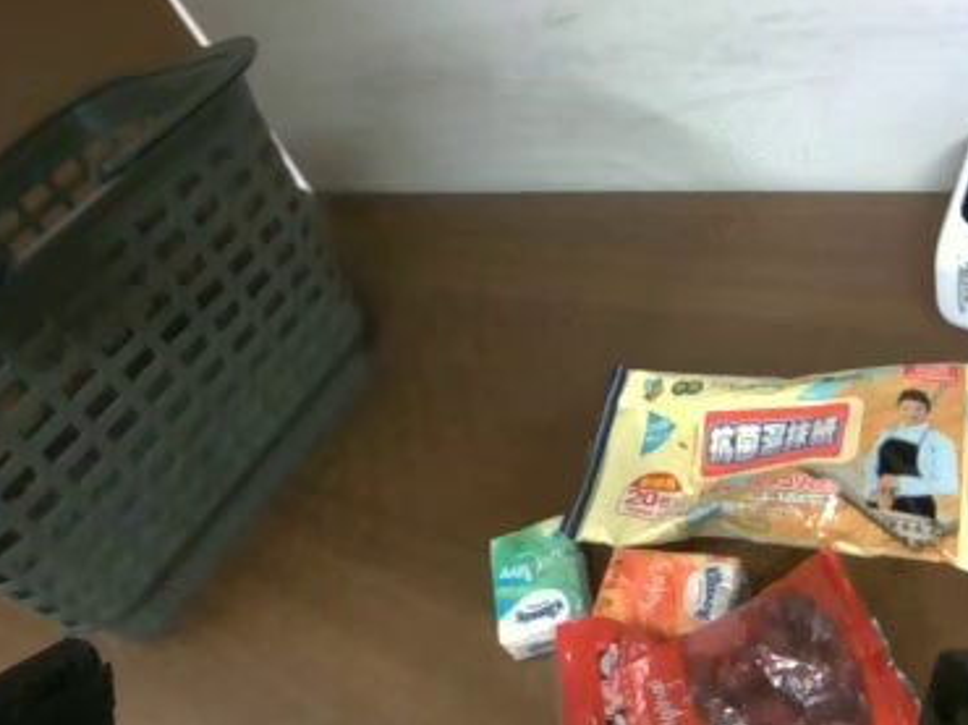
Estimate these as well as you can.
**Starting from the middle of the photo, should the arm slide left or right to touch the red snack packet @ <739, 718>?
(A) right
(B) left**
A

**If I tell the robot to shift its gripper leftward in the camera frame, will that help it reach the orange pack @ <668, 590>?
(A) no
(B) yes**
A

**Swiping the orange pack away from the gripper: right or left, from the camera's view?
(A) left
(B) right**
B

